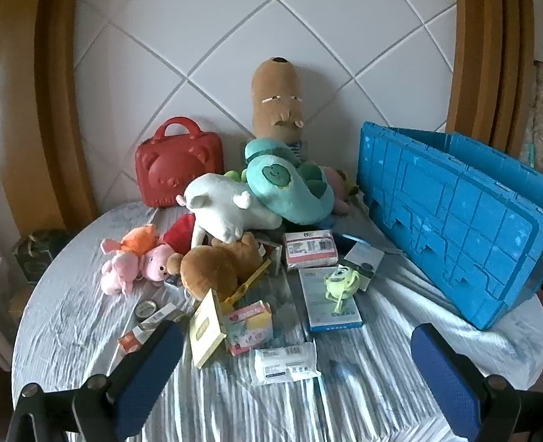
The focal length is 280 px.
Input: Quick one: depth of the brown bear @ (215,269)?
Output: 0.504 m
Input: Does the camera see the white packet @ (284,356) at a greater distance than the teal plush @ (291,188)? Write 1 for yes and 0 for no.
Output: 0
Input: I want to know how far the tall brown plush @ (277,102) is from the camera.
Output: 0.761 m
